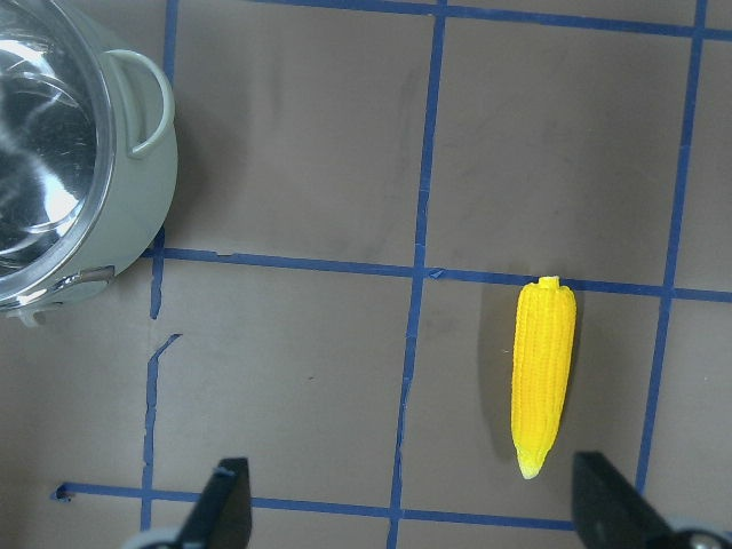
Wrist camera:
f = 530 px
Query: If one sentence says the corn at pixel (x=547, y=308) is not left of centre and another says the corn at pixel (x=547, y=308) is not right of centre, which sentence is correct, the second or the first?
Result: the first
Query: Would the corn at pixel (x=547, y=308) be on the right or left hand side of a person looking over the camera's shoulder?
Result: right
